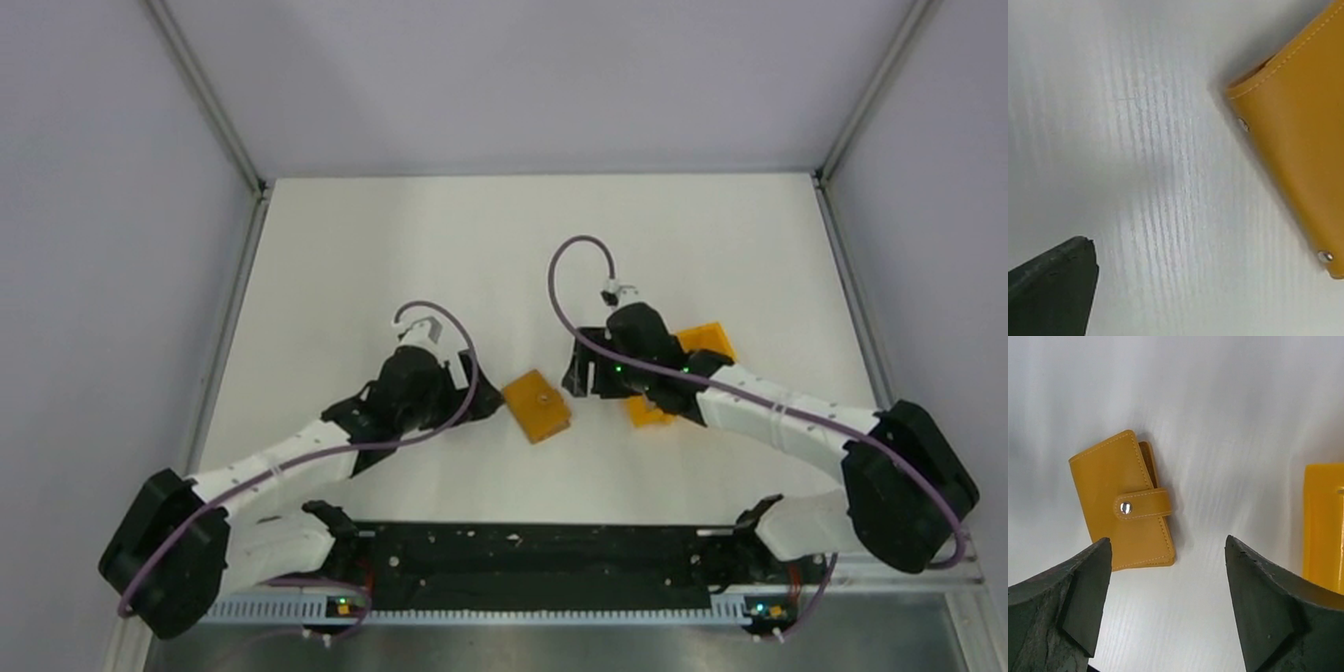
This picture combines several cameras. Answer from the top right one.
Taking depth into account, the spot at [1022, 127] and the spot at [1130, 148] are 4 cm apart.
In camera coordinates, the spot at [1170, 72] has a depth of 19 cm.
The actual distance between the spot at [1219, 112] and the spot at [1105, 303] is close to 8 cm.
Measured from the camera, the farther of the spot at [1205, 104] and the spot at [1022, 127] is the spot at [1205, 104].
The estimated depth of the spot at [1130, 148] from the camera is 19 cm.
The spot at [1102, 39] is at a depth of 18 cm.
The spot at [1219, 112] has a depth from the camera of 20 cm.
